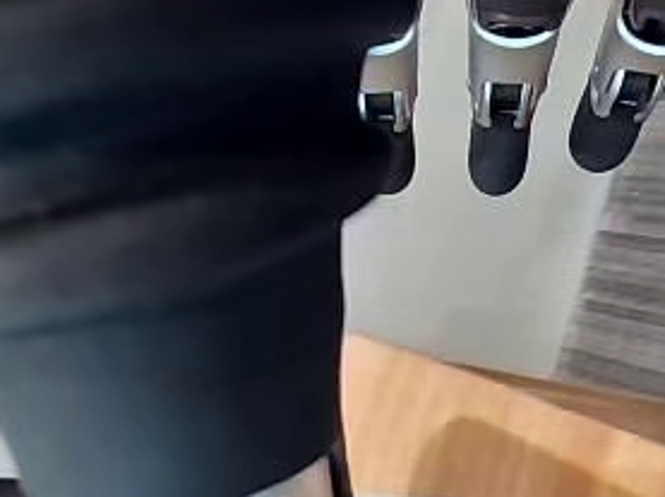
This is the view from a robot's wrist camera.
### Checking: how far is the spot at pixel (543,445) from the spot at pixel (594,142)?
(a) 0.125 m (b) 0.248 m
a

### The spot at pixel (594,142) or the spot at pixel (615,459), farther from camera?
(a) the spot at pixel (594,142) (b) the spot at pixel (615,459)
b

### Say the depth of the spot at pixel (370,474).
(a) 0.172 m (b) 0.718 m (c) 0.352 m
c

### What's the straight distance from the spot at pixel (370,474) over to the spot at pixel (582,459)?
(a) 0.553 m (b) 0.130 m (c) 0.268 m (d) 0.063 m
b

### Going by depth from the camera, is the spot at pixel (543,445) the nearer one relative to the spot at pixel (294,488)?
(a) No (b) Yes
a

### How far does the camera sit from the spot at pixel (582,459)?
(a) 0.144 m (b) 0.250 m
b

